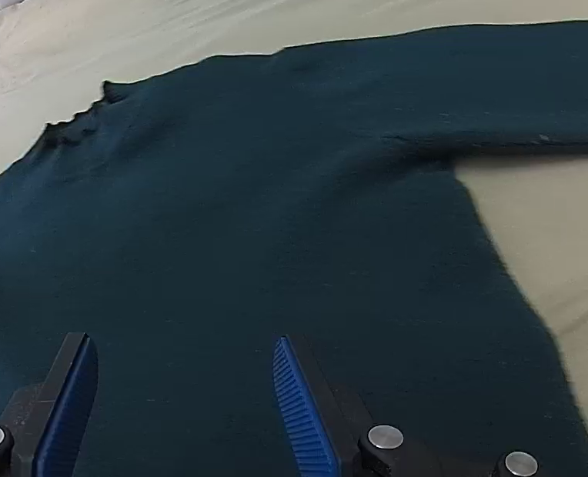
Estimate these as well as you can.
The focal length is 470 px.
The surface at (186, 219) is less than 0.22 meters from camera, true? No.
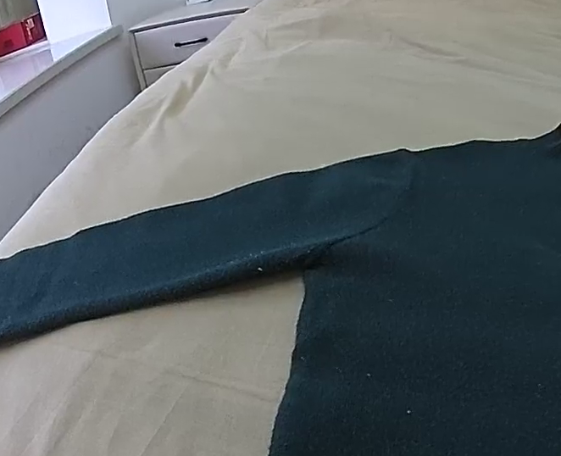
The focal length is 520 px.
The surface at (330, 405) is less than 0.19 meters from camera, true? No.
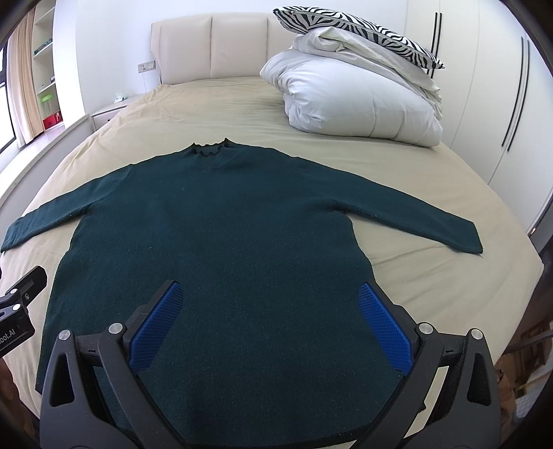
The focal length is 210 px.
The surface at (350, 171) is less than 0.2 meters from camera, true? No.
